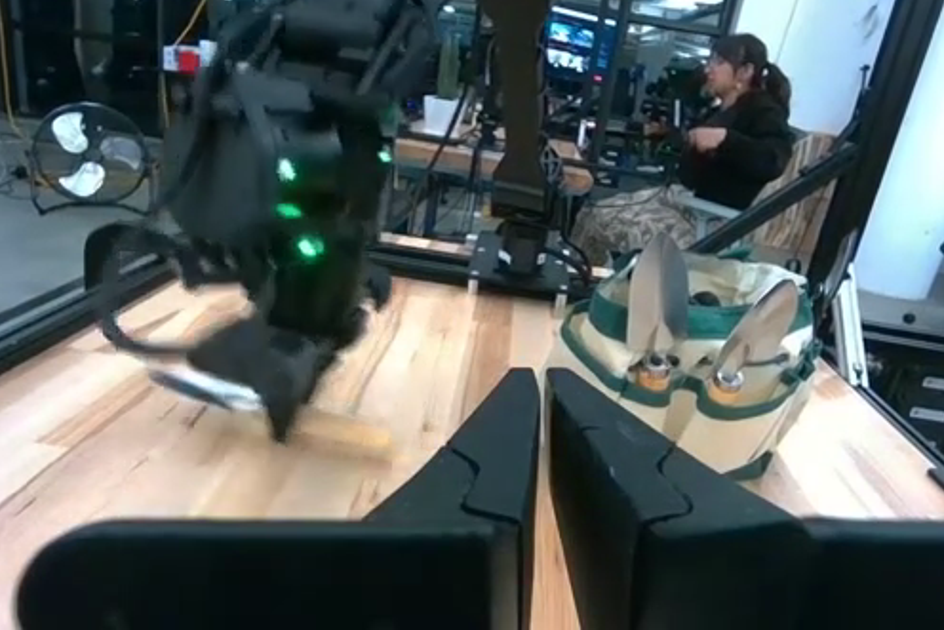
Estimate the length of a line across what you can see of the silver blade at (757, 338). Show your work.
Real size ≈ 6.4 cm
Edges: (730, 375), (796, 287)
Apparent size = √((796 − 730)² + (375 − 287)²) = 110 px
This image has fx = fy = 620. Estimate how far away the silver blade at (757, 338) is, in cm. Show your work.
Distance = focal length × real size / apparent size = 620 × 6.4 / 110 = 36.1 cm
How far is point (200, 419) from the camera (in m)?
0.444
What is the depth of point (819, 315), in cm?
76.4
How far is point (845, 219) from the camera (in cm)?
73.1
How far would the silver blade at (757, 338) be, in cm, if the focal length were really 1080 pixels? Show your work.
Distance = focal length × real size / apparent size = 1080 × 6.4 / 110 = 62.8 cm
